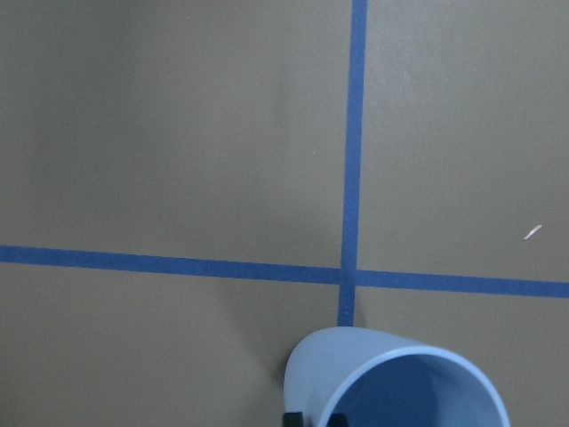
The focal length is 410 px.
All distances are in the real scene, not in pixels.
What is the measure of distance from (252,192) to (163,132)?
0.066 m

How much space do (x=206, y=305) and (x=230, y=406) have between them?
6.2cm

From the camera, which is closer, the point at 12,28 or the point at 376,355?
the point at 376,355

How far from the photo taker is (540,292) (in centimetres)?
26.5

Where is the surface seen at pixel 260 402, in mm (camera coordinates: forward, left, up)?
(249, 15, -112)

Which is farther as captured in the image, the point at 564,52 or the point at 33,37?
the point at 564,52

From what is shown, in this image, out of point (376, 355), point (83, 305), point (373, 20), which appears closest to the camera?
point (376, 355)

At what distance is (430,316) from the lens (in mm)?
259

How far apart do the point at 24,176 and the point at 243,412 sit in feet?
0.632

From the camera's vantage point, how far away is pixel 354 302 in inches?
10.09

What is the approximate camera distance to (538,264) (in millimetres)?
265

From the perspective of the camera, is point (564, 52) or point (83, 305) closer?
point (83, 305)

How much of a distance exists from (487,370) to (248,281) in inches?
6.32

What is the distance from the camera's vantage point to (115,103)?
0.253 meters

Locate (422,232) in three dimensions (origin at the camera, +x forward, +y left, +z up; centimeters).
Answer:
(26.1, -8.7, -1.1)

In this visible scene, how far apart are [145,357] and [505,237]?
9.29 inches

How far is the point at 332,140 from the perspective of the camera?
26.0 centimetres

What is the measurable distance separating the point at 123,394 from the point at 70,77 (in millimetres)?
193

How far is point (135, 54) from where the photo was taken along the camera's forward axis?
25.5 cm

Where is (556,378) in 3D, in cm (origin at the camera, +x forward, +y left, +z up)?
(26.2, -17.3, -10.4)

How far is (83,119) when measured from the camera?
0.251m

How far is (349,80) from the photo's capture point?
0.263 metres

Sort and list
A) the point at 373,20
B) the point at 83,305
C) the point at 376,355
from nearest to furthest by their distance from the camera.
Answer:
the point at 376,355 < the point at 83,305 < the point at 373,20
